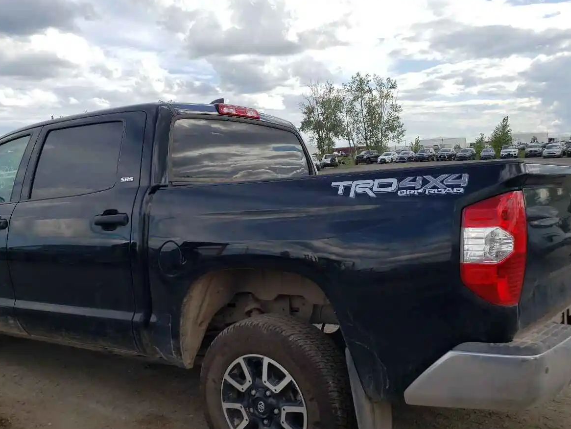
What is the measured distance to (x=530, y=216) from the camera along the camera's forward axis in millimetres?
2498

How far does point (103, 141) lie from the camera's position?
3.82 metres

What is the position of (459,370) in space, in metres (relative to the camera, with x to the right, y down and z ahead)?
(0.70, 0.63, 2.41)

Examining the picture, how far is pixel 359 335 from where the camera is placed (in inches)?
105

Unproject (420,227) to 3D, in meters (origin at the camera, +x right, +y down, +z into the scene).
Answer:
(0.56, 0.06, 2.50)

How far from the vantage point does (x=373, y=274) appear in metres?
2.60

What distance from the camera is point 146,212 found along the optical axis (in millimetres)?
3364

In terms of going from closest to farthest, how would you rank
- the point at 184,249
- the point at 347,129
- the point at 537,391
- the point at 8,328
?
the point at 537,391 < the point at 184,249 < the point at 8,328 < the point at 347,129

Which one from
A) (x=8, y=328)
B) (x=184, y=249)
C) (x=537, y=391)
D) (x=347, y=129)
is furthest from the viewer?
(x=347, y=129)

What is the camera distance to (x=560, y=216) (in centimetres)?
281

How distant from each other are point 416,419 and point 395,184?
1.83 m

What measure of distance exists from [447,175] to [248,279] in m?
1.33

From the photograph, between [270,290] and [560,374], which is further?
[270,290]

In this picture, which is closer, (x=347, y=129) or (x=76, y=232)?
(x=76, y=232)

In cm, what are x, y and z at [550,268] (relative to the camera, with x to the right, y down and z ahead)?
(118, 24, 273)

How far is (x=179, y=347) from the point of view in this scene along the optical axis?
328cm

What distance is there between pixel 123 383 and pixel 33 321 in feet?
2.93

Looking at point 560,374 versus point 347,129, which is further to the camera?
point 347,129

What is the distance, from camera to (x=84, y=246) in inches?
141

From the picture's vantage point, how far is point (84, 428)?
3629mm

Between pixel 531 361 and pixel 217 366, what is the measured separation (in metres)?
1.52

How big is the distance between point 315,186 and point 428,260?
0.66 m

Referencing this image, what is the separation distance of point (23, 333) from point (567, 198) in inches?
142
